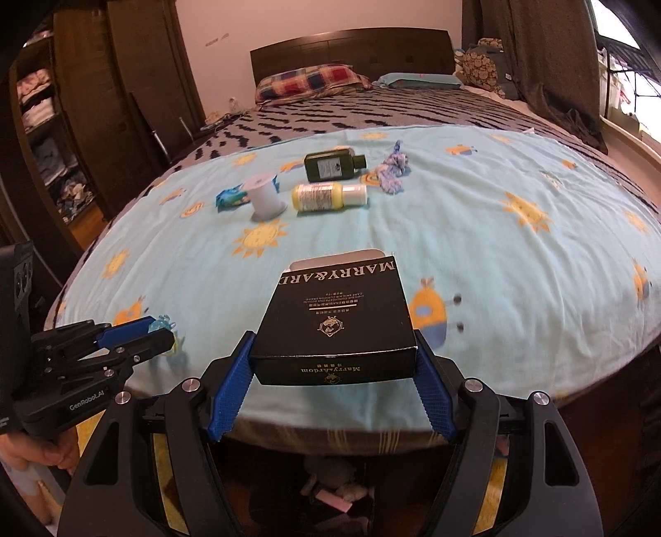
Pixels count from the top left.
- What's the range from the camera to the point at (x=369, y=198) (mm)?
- ~279 mm
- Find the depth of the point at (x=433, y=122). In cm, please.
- ~52.3 cm
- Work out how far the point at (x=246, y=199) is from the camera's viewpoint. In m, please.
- ~0.340 m
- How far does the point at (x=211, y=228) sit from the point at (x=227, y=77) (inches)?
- ~78.9 in
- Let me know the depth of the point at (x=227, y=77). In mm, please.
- ~1471 mm
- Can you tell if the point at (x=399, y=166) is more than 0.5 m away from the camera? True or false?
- false
